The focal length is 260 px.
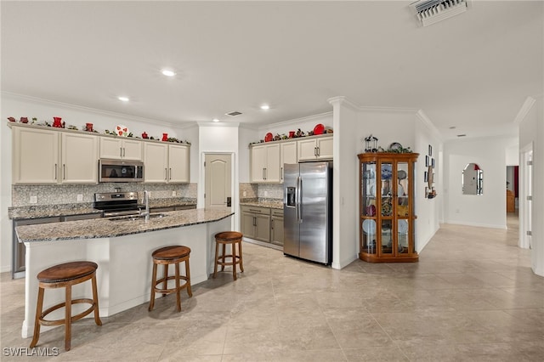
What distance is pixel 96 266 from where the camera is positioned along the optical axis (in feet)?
8.18

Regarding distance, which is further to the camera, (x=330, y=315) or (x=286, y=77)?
(x=286, y=77)

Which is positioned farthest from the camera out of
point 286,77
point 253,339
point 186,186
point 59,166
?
point 186,186

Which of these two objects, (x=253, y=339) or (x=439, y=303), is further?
(x=439, y=303)

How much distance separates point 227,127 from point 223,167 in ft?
3.15

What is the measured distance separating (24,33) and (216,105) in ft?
8.66

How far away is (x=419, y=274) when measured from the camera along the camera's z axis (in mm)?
4062

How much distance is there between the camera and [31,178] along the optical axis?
4.05 m

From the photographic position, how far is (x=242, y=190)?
6.27m

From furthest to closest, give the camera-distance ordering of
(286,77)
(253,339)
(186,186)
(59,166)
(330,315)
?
(186,186), (59,166), (286,77), (330,315), (253,339)

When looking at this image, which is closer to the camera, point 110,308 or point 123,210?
point 110,308

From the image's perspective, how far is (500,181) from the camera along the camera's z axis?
752 centimetres

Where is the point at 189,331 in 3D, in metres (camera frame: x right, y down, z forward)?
(-0.80, 1.46, 2.49)

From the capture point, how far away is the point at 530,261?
180 inches

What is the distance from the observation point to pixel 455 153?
27.2 feet

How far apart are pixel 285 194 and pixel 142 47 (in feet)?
10.6

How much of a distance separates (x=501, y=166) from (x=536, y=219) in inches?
174

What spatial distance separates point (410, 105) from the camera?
15.2ft

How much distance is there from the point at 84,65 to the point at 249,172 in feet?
12.8

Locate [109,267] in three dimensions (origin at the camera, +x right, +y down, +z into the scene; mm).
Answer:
(-1718, 910, 2727)

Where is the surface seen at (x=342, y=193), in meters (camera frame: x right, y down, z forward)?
(1.21, 0.21, 4.45)

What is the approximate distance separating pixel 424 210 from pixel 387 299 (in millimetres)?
3268

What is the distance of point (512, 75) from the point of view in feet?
10.9
